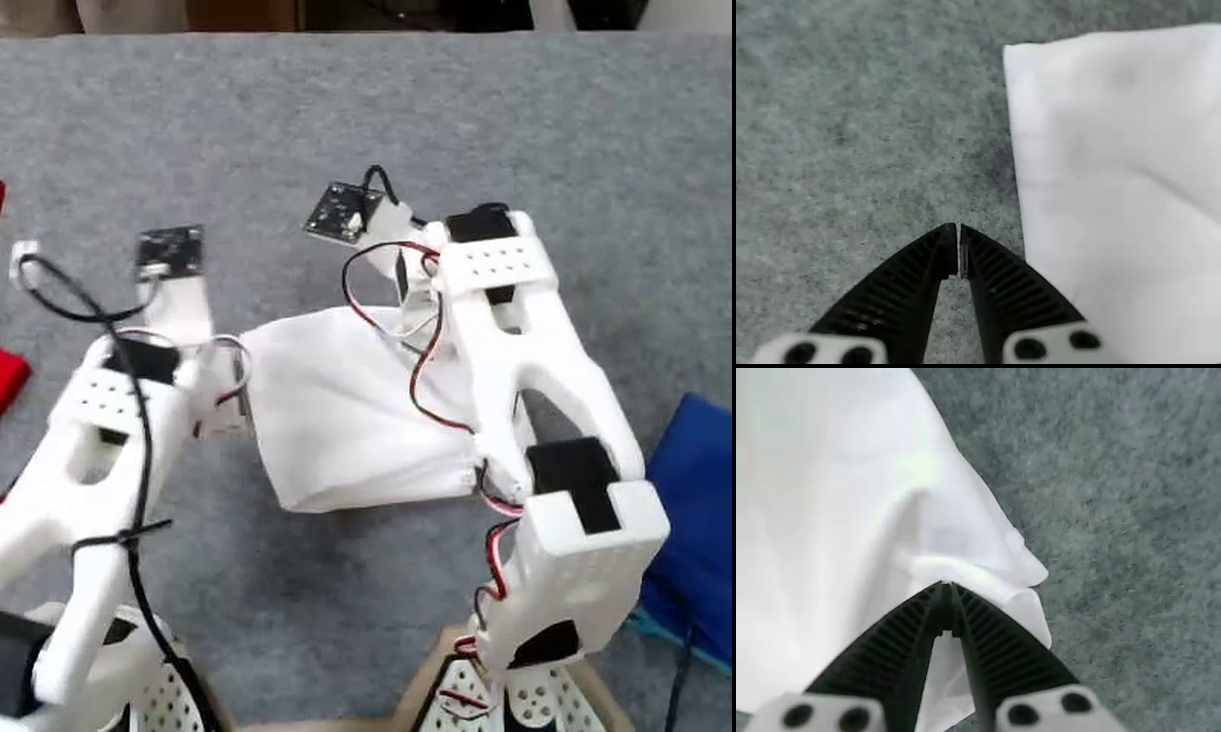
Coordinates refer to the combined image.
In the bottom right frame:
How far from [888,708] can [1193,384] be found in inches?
6.05

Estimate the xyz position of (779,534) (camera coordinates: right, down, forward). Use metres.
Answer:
(-0.077, -0.004, 0.137)

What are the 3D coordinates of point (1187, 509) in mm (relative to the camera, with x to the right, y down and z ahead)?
(94, -16, 152)

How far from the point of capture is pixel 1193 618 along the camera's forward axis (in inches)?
6.84

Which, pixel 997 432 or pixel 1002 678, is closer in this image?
pixel 1002 678

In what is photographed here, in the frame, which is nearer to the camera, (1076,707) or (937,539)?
(1076,707)

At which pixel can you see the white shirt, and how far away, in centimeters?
[835, 504], 13.3 centimeters

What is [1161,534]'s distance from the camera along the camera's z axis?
0.509 ft

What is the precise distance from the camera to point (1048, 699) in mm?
76

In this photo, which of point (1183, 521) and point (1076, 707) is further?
point (1183, 521)

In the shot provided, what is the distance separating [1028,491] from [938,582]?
53 mm

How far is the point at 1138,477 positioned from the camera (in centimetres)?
14.5

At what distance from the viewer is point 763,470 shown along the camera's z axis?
128mm

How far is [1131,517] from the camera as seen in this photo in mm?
151

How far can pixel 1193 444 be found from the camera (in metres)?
0.141

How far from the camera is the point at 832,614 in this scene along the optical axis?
0.483 ft

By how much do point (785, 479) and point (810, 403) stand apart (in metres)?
0.030

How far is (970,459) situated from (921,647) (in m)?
0.075
